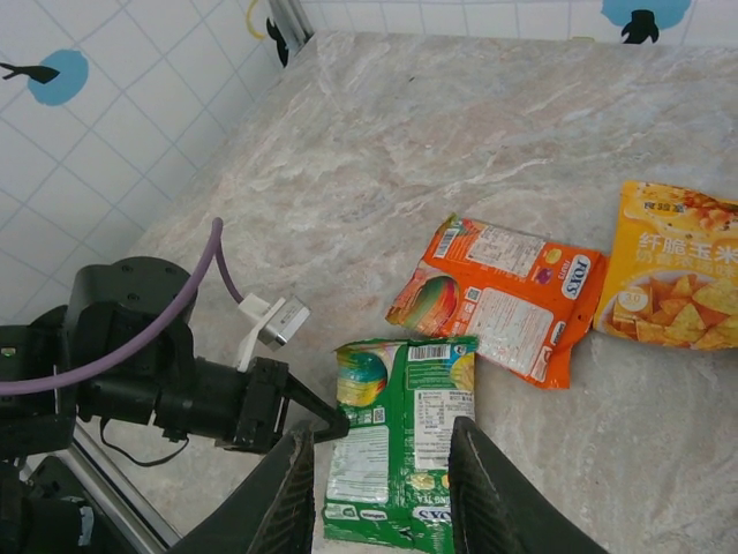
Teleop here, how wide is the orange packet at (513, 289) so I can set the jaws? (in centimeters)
16.2cm, roughly.
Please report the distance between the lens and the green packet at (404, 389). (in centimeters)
Looks like 37.6cm.
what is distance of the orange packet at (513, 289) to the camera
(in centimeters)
About 39.2cm from the camera.
